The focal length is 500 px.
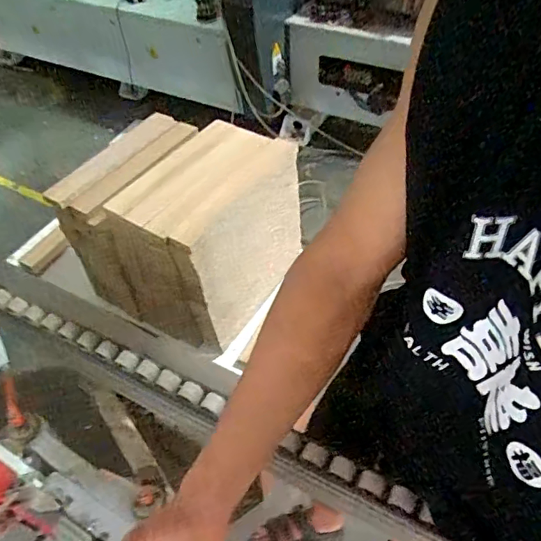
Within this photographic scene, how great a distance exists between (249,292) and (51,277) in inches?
19.00

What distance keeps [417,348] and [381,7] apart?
83.59 inches

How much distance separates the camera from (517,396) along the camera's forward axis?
1.100ft

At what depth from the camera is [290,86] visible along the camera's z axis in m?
2.51

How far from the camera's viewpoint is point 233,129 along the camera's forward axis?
948 mm

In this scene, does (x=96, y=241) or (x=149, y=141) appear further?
(x=149, y=141)

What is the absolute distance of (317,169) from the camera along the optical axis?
100.65 inches

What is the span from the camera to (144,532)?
481mm

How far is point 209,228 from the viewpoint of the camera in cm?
78.1

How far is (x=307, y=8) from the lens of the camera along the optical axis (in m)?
2.19

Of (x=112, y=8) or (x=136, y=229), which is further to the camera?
(x=112, y=8)

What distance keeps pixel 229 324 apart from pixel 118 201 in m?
0.30

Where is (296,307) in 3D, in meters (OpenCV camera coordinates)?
(0.026, 0.037, 0.501)

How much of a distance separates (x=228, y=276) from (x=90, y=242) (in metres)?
0.25

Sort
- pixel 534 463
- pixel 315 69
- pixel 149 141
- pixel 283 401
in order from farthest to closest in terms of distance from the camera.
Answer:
pixel 315 69
pixel 149 141
pixel 283 401
pixel 534 463

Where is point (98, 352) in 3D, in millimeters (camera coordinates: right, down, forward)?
(-281, 134, 808)

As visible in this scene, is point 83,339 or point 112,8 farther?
point 112,8

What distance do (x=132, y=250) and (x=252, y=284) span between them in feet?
0.78

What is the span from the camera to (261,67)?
7.744ft

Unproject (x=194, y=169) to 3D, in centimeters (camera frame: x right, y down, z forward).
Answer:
(-13.2, -17.7, 87.5)

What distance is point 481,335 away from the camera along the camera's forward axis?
392 millimetres

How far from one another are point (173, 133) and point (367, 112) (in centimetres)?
164.8

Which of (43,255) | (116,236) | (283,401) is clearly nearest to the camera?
(283,401)
